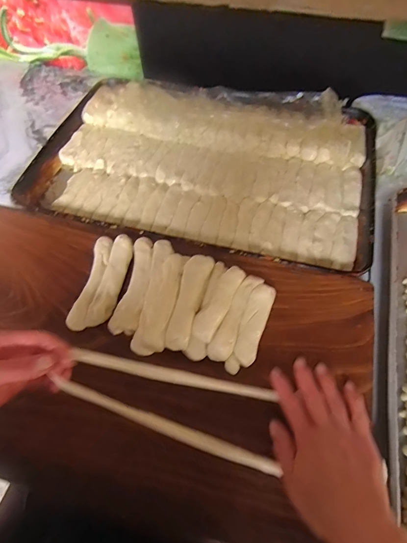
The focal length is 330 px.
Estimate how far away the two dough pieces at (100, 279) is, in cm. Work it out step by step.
Endpoints: (120, 235), (83, 330)
Real size: about 14.0 cm
Size in pixels = sqrt((120 - 83)^2 + (330 - 235)^2) = 102 px
Distance = focal length * real size / size in pixels = 330 * 14.0 / 102 = 45.3 cm
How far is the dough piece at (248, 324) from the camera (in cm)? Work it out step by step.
Endpoints: (268, 285), (234, 374)
Real size: about 12.1 cm
Size in pixels = sqrt((268 - 234)^2 + (374 - 285)^2) = 95 px
Distance = focal length * real size / size in pixels = 330 * 12.1 / 95 = 42.0 cm
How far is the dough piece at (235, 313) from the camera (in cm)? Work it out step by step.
Endpoints: (257, 277), (214, 360)
Real size: about 11.9 cm
Size in pixels = sqrt((257 - 214)^2 + (360 - 277)^2) = 93 px
Distance = focal length * real size / size in pixels = 330 * 11.9 / 93 = 42.2 cm
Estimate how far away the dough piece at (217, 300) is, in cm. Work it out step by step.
Endpoints: (237, 267), (196, 338)
Real size: about 10.5 cm
Size in pixels = sqrt((237 - 196)^2 + (338 - 267)^2) = 82 px
Distance = focal length * real size / size in pixels = 330 * 10.5 / 82 = 42.3 cm
